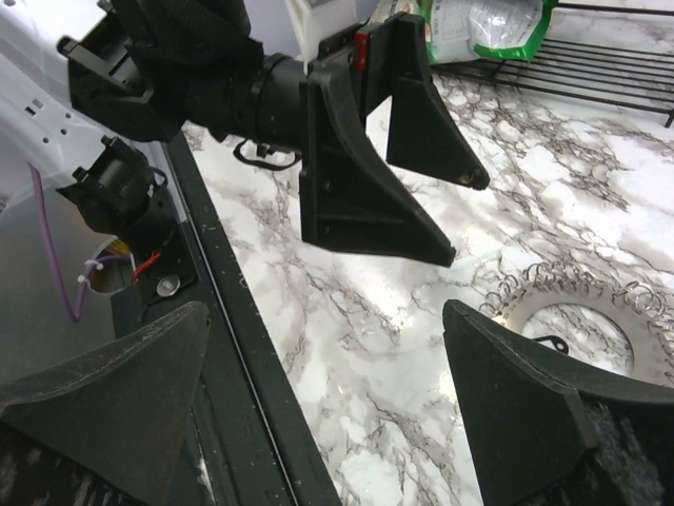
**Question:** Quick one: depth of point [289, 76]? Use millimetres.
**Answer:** Approximately 244 millimetres.

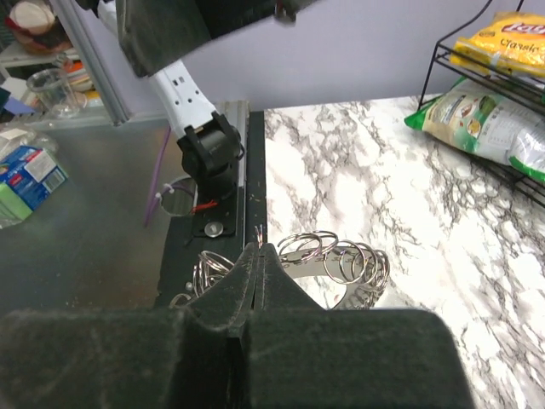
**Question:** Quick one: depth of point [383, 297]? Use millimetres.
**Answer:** Approximately 447 millimetres.

